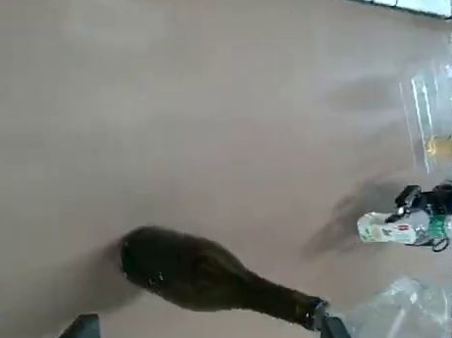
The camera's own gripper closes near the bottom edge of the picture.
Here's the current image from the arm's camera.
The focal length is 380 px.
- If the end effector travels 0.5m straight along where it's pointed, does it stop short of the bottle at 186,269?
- no
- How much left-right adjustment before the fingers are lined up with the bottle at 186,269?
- left 1.9in
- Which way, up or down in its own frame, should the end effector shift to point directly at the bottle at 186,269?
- down
